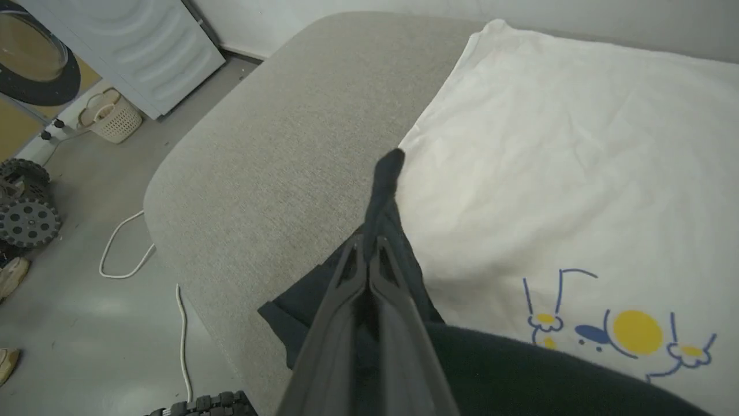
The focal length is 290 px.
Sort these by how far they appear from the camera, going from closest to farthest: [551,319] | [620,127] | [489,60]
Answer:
[551,319] < [620,127] < [489,60]

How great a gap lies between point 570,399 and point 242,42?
63.29 inches

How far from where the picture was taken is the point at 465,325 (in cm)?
17.8

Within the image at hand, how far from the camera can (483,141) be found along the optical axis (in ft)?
0.79

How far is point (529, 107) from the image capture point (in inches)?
9.85

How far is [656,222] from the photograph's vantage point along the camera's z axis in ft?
0.57

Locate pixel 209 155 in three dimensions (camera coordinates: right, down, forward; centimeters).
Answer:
(-21.2, -7.0, 38.3)

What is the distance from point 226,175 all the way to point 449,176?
10.35 inches

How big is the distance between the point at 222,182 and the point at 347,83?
19.5 cm

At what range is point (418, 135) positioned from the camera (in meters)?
0.27

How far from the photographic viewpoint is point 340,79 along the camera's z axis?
0.37 meters

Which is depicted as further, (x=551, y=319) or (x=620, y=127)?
(x=620, y=127)

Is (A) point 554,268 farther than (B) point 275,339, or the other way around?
(B) point 275,339

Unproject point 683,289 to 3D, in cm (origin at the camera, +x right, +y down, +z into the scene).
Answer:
(17.8, 4.6, 15.1)

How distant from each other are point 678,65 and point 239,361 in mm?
475

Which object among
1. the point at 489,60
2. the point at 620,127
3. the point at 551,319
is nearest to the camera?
the point at 551,319

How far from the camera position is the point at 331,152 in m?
0.29

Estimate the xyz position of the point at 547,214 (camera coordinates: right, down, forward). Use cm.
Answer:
(12.4, 0.5, 19.4)

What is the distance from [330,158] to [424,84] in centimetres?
13.4

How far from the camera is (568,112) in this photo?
23.7 centimetres

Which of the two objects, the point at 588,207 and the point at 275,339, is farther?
the point at 275,339

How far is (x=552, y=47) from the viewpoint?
29.6cm

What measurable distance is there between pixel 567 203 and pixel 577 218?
0.01 meters
